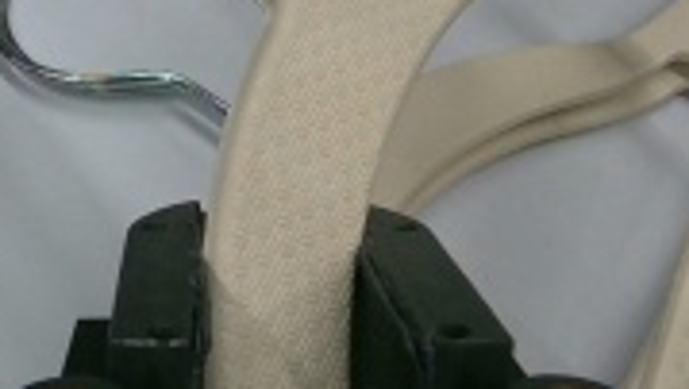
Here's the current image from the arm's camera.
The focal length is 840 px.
The spot at pixel x=259, y=229 vs the chrome hook at pixel x=86, y=82: is the first one nearer the camera?

yes

I want to know how far the spot at pixel x=586, y=40 is from the camera. Give it in cm.

The spot at pixel x=586, y=40 lies at roughly 19.5 centimetres from the camera.

Please tell me whether the spot at pixel x=59, y=352 or the spot at pixel x=175, y=125 is farther from the camera.

Comparing the spot at pixel x=175, y=125 and the spot at pixel x=59, y=352, the more distant object is the spot at pixel x=175, y=125.

Can you tell how far the spot at pixel x=28, y=28 is from the camera in cm?

From the viewpoint of this photo, the spot at pixel x=28, y=28 is 17.0 centimetres away.

Tell me the distance from the camera to the spot at pixel x=59, y=302. Give it in cm.

The distance between the camera and the spot at pixel x=59, y=302 comes out to 14.0 centimetres.

Length of the straight line joining the chrome hook at pixel x=86, y=82 and the spot at pixel x=59, y=352 in cm?

The chrome hook at pixel x=86, y=82 and the spot at pixel x=59, y=352 are 5.7 centimetres apart.

Work out how far the spot at pixel x=163, y=105 is from the camera's viewpoint. Give it in cm.

The spot at pixel x=163, y=105 sits 16.5 centimetres from the camera.

